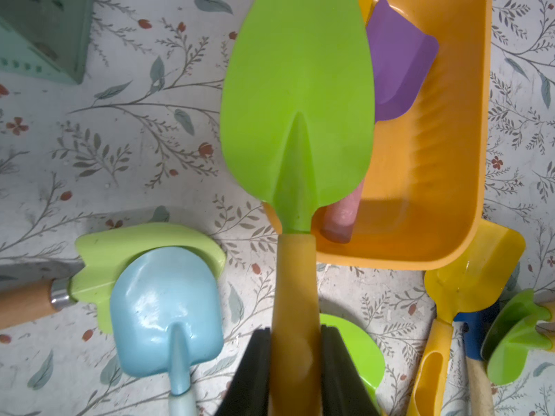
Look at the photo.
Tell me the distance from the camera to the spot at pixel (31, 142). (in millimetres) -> 178 mm.
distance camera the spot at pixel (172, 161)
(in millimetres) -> 192 mm.
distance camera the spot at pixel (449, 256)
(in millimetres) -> 155 mm.
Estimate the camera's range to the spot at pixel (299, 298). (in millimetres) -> 82 mm.
